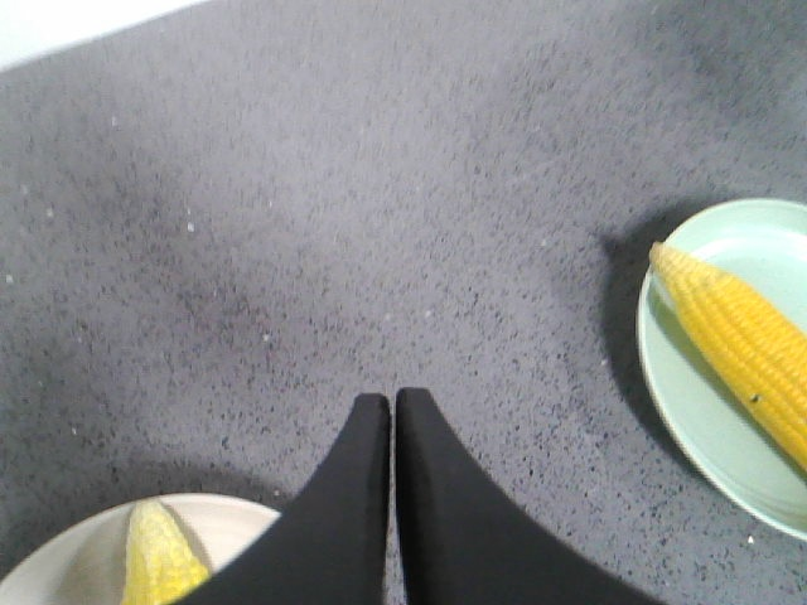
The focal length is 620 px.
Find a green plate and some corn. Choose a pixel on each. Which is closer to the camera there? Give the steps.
Green plate: pixel (754, 238), depth ≈ 38.5 cm
Corn: pixel (749, 343), depth ≈ 32.5 cm
Compare the depths: 32.5 < 38.5
Closer to the camera: corn
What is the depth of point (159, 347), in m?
0.336
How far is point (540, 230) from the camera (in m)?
0.389
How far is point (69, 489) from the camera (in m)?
0.303
